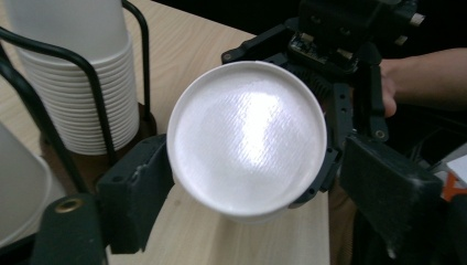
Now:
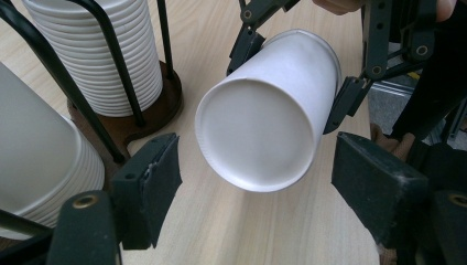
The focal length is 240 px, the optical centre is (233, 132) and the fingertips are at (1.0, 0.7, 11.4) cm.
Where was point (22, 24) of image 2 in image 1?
[17, 79]
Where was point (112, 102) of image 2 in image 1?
[87, 141]
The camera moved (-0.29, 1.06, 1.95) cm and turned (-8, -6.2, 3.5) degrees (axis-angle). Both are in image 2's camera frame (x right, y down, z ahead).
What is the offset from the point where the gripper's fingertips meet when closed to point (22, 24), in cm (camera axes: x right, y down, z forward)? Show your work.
Same point in image 1: (17, 79)
Lens distortion: small
Corrected for the turn = (17, 79) rotated by (8, 6.2, -3.5) degrees = (50, 61)
Disparity in y = 61 - 24 = 37 px
Pixels from centre = 61 - 132 = -71 px
Depth = (focal length · move down - pixels from centre · move ahead) / disparity = (240 · 1.06 - (-71) · 1.95) / 37 = (254.4 - (-138.45)) / 37 = 392.85 / 37 = 10.6 cm
Right of the camera = (x - centre x) · depth / focal length = (22 - 233) · 10.6 / 240 = -9.3 cm
Down from the camera = (y - centre y) · depth / focal length = (24 - 132) · 10.6 / 240 = -4.8 cm
Offset = (right, down, depth) - fingertips = (-9.3, -4.8, 10.6) - (1.0, 0.7, 11.4) = (-10.3, -5.5, -0.8) cm
Between the fingers? no
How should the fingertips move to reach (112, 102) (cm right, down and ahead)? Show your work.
Same point in image 1: (87, 141)
Lens distortion: small
Corrected for the turn = (87, 141) rotated by (8, 6.2, -3.5) degrees = (120, 116)
Disparity in y = 116 - 102 = 14 px
Pixels from centre = 116 - 132 = -16 px
Depth = (focal length · move down - pixels from centre · move ahead) / disparity = (240 · 1.06 - (-16) · 1.95) / 14 = (254.4 - (-31.2)) / 14 = 285.6 / 14 = 20.4 cm
Right of the camera = (x - centre x) · depth / focal length = (112 - 233) · 20.4 / 240 = -10.3 cm
Down from the camera = (y - centre y) · depth / focal length = (102 - 132) · 20.4 / 240 = -2.5 cm
Offset = (right, down, depth) - fingertips = (-10.3, -2.5, 20.4) - (1.0, 0.7, 11.4) = (-11.3, -3.2, 9.0) cm
Between the fingers? no
